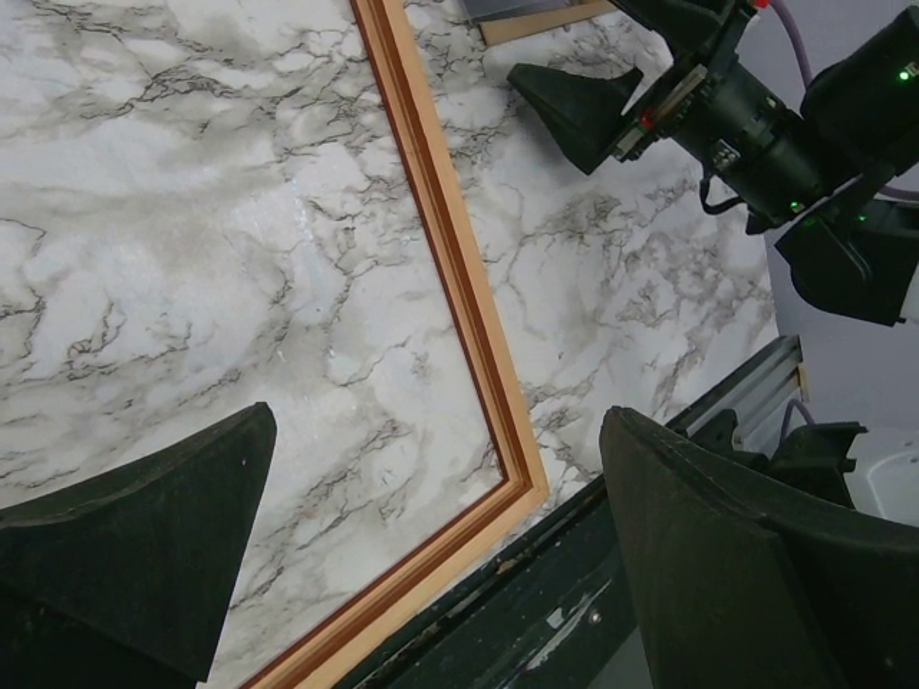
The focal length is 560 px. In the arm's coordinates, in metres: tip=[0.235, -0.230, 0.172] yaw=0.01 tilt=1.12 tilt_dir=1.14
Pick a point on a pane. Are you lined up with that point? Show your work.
Pane: pixel (216, 251)
Where the gripper would land if lowered vertically: (233, 410)
Offset right in the image ≈ -0.011 m
Offset up in the image ≈ 0.075 m
Image right, in the arm's axes = (cos(yaw), sin(yaw)) = (cos(0.01), sin(0.01)) = (1.000, 0.010)
Image up, in the arm's axes = (-sin(yaw), cos(yaw)) = (-0.010, 1.000)
Move = offset right × image right + offset up × image up = -0.011 × (1.000, 0.010) + 0.075 × (-0.010, 1.000) = (-0.012, 0.075) m
Target = tip + move = (0.235, -0.230) + (-0.012, 0.075) = (0.223, -0.155) m
Distance to move = √((-0.012)² + 0.075²) = 0.076 m
Lined up (within 0.02 m)? 0.076 ≥ 0.02, so no
